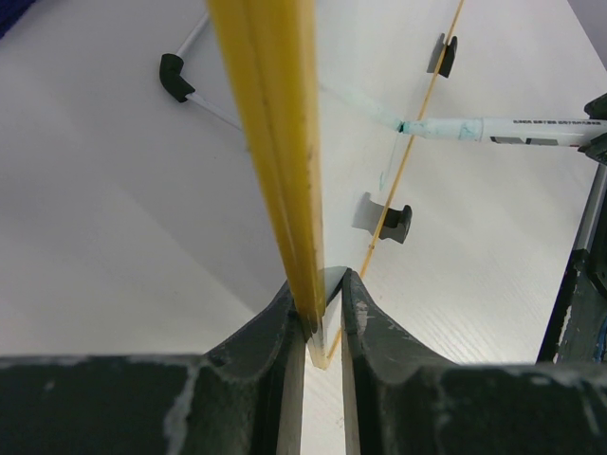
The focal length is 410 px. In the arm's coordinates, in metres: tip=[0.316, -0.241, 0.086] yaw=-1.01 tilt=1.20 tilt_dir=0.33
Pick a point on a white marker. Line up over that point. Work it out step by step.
White marker: pixel (535, 132)
Spot straight below the gripper: (245, 297)
Error right in the picture ~ 0.064 m
Error up in the picture ~ 0.052 m
Picture right, in the arm's axes = (cos(yaw), sin(yaw)) = (cos(-1.01), sin(-1.01)) = (0.532, -0.847)
Picture up, in the arm's axes = (-sin(yaw), cos(yaw)) = (0.847, 0.532)
Move = error right * picture right + error up * picture up = 0.064 * (0.532, -0.847) + 0.052 * (0.847, 0.532) = (0.078, -0.027) m
Target = tip + move = (0.316, -0.241) + (0.078, -0.027) = (0.394, -0.268) m
Distance to move = sqrt(0.078**2 + (-0.027)**2) = 0.083 m
Already lined up (within 0.02 m)? 0.083 >= 0.02, so no
